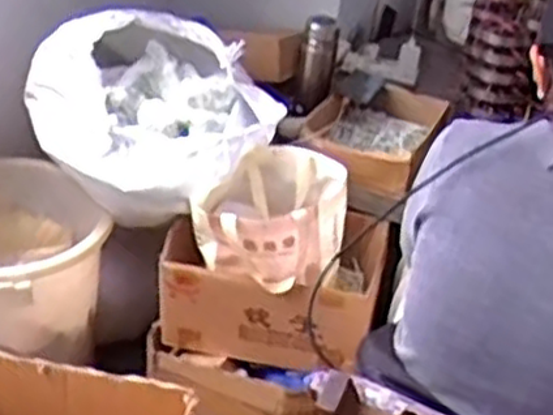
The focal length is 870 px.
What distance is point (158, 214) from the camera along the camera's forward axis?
59.20 inches

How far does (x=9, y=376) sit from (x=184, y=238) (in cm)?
40.6

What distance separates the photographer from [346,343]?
141.4cm

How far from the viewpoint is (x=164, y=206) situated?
58.35 inches

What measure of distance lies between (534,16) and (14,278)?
108.8 cm

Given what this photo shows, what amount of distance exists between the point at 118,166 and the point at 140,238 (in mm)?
514

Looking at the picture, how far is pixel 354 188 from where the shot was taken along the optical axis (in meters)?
1.543

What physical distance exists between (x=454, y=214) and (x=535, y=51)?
21.8 centimetres

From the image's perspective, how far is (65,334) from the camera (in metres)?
1.541

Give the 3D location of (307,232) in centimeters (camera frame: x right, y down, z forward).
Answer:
(4.8, 4.0, 137.5)

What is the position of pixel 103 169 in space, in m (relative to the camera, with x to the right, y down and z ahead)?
(-0.290, -0.065, 1.459)

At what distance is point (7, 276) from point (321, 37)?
0.723m

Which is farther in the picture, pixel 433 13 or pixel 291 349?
pixel 433 13

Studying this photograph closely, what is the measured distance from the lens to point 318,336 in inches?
56.00

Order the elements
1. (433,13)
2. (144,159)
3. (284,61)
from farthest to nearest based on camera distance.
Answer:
1. (433,13)
2. (284,61)
3. (144,159)

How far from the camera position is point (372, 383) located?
1.114 metres

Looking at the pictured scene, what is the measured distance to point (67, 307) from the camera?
150.8 cm

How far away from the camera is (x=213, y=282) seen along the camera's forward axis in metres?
1.438

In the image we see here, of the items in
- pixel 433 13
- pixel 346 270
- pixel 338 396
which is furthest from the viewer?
pixel 433 13

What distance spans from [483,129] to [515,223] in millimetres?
122

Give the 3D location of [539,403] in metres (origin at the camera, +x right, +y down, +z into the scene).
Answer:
(0.304, 0.227, 1.008)

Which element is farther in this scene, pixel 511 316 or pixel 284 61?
pixel 284 61
